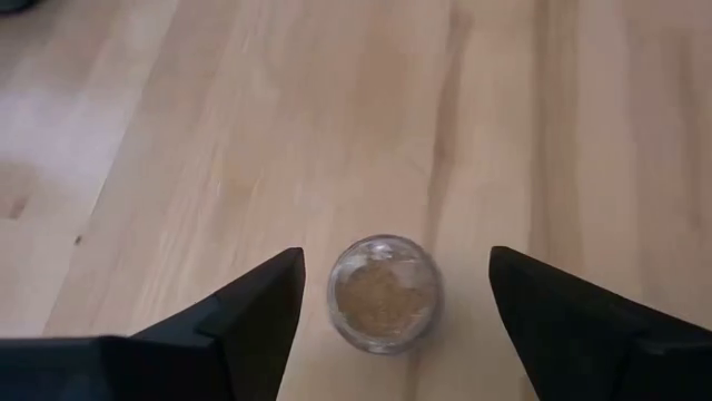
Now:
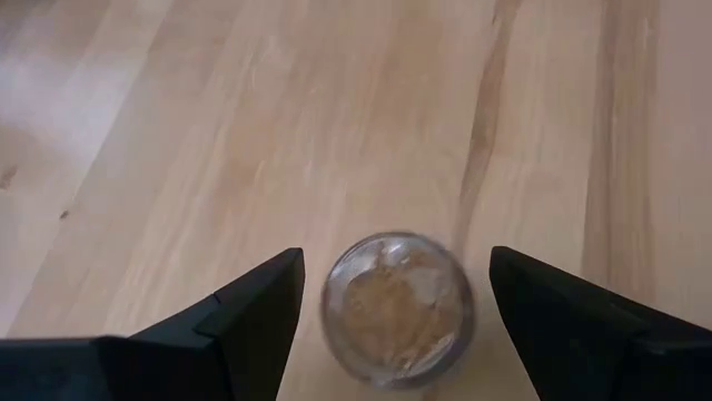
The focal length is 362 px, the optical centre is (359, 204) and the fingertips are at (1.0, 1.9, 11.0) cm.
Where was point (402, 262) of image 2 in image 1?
[388, 258]
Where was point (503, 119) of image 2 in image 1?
[459, 135]
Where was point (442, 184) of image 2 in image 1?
[412, 192]
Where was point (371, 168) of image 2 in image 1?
[352, 180]
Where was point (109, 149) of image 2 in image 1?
[115, 179]
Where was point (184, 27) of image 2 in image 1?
[176, 64]
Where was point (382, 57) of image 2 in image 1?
[355, 84]
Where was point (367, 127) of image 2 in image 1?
[347, 145]
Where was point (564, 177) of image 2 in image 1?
[511, 184]
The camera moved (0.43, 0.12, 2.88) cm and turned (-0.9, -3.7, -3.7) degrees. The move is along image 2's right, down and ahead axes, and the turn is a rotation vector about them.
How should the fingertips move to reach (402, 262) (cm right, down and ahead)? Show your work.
In image 1: (388, 258)
Lens distortion: small
Without the rotation = (388, 258) rotated by (0.9, 3.7, 3.7) degrees = (408, 255)
Parallax in y = 255 − 262 = -7 px, too small to triangulate
Estimated depth ≈ 10.9 cm
Right of the camera = (x − centre x) × depth ÷ focal length = (402 − 359) × 10.9 ÷ 362 = 1.3 cm
Down from the camera = (y − centre y) × depth ÷ focal length = (262 − 204) × 10.9 ÷ 362 = 1.7 cm
Offset = (right, down, depth) − fingertips = (1.3, 1.7, 10.9) − (1.0, 1.9, 11.0) = (0.3, -0.2, -0.1) cm
Would closing now pinch that exact spot? yes
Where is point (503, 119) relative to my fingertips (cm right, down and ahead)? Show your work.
In image 1: (459, 135)
Lens distortion: small
Without the rotation = (459, 135) rotated by (0.9, 3.7, 3.7) degrees = (490, 135)
Parallax in y = 135 − 119 = 16 px
Pixels from centre = 135 − 204 = -69 px
Depth = (focal length × move down − pixels from centre × move ahead) ÷ parallax = (362 × 0.12 − (-69) × 2.88) ÷ 16 = (43.44 − (-198.72)) ÷ 16 = 242.16 ÷ 16 = 15.1 cm
Right of the camera = (x − centre x) × depth ÷ focal length = (503 − 359) × 15.1 ÷ 362 = 6.0 cm
Down from the camera = (y − centre y) × depth ÷ focal length = (119 − 204) × 15.1 ÷ 362 = -3.5 cm
Offset = (right, down, depth) − fingertips = (6.0, -3.5, 15.1) − (1.0, 1.9, 11.0) = (5.0, -5.4, 4.1) cm
Would closing now pinch that exact spot? no
